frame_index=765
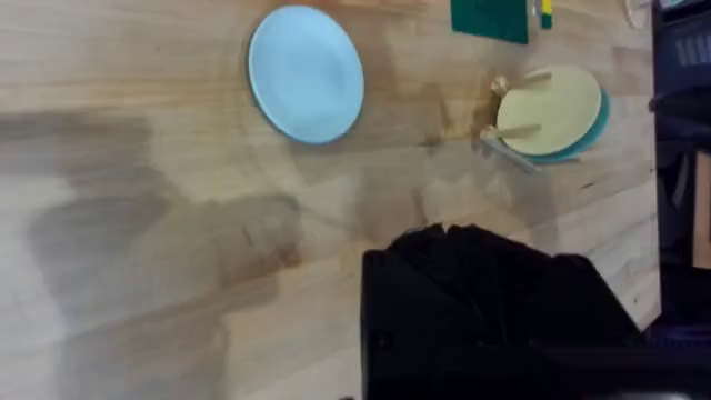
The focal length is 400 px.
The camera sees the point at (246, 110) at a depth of 326 millimetres.
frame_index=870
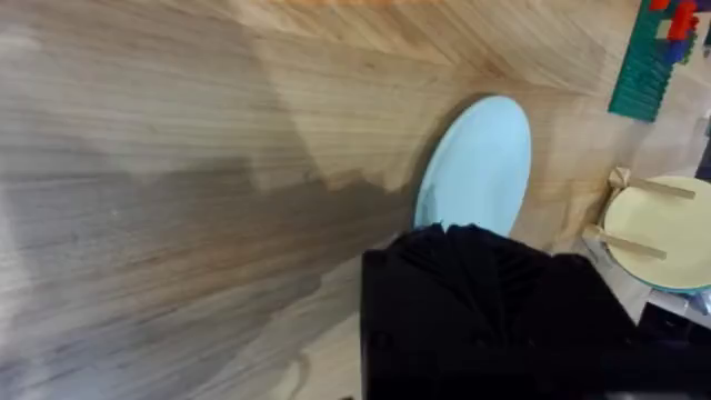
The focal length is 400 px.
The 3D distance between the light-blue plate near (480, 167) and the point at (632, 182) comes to 290 millimetres.
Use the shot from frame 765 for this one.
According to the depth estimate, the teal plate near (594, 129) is 447 millimetres from the camera.
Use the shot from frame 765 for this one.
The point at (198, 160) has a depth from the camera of 304 millimetres.
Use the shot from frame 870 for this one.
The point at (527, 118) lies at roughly 266 millimetres from the camera.
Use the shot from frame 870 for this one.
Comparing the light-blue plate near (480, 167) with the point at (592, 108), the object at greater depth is the point at (592, 108).
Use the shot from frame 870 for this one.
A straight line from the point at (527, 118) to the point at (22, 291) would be 269 millimetres long.
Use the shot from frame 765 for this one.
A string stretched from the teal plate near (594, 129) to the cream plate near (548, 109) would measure 57 millimetres.
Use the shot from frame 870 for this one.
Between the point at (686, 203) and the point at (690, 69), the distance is 246 millimetres.
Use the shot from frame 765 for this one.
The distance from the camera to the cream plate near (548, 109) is 479 millimetres.
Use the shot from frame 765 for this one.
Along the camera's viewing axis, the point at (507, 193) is 549 millimetres out.
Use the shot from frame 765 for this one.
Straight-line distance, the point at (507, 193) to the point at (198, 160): 408 millimetres.
